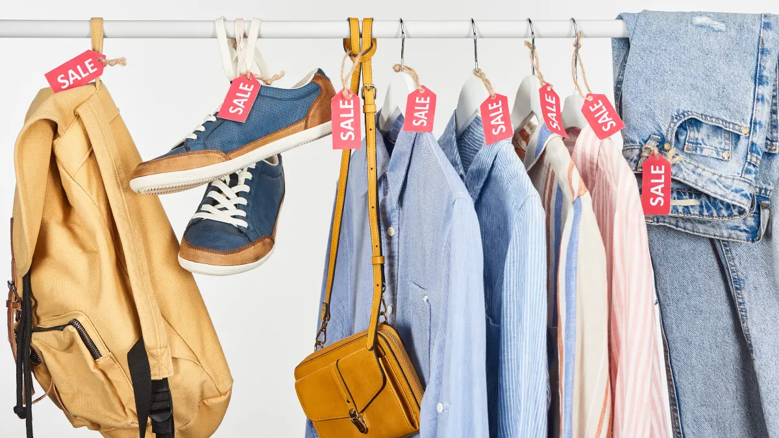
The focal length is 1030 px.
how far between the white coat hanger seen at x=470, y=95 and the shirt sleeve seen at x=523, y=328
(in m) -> 0.340 meters
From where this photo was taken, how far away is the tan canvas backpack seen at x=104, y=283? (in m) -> 1.334 meters
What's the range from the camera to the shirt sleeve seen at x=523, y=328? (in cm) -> 120.0 centimeters
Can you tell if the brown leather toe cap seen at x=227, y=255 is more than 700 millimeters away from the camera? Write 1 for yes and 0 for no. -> 1
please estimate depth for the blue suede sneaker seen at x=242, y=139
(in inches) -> 52.2 inches
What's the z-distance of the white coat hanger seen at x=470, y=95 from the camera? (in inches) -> 53.9 inches
